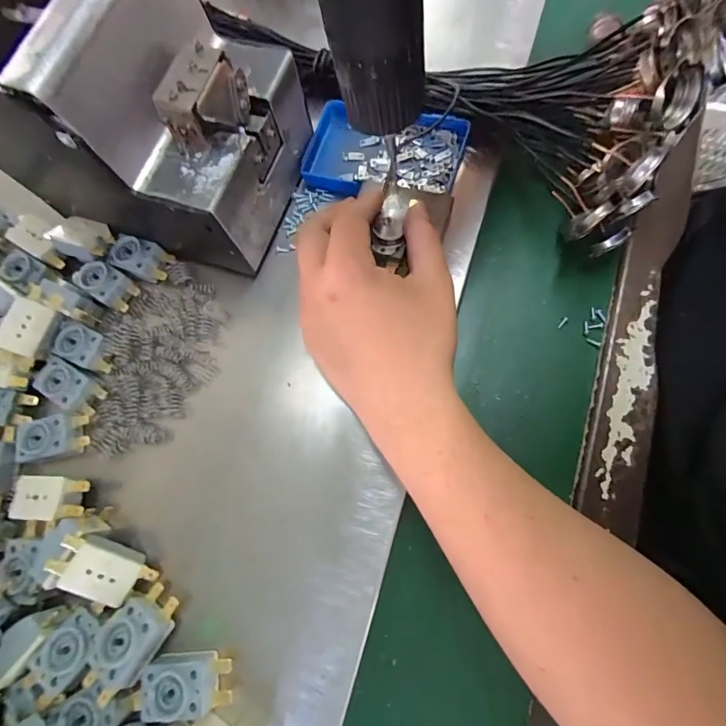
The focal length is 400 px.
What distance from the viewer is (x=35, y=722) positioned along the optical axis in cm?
20.9

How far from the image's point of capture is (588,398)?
27.9 centimetres

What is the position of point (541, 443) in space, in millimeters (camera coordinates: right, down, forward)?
(122, 55, 277)

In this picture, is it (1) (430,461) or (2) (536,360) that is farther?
(2) (536,360)

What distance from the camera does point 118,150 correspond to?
0.22m

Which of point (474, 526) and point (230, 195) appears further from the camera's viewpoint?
point (230, 195)

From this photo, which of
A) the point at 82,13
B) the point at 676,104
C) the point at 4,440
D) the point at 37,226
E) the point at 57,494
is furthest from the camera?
the point at 37,226

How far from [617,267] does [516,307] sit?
0.08 meters

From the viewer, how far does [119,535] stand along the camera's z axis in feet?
0.86

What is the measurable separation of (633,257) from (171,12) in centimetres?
33.8

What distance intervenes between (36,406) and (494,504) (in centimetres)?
32.5

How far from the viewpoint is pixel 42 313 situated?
0.896 ft

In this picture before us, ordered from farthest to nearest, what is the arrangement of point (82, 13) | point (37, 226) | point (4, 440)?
point (37, 226) > point (4, 440) > point (82, 13)

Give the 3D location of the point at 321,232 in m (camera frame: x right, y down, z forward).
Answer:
(-0.025, -0.079, 0.242)

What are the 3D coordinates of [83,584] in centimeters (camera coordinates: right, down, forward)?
(-16.2, 12.9, 22.7)

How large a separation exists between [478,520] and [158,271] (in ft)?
0.91

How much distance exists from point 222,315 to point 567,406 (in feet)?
0.84

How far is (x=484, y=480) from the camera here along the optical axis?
20.2cm

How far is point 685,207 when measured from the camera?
28.4 cm

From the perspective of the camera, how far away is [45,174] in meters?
0.30

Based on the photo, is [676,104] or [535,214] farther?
[535,214]

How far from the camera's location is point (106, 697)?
0.705 ft

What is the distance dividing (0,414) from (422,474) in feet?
0.97
